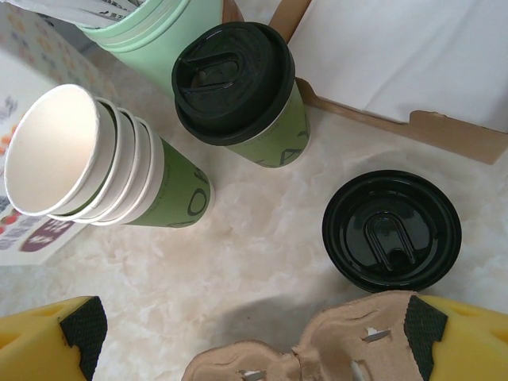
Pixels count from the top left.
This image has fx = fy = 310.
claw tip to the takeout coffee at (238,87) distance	14 centimeters
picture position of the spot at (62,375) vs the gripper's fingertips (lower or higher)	lower
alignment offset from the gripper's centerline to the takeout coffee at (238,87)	1 centimeter left, then 5 centimeters up
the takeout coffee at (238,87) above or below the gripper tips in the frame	above
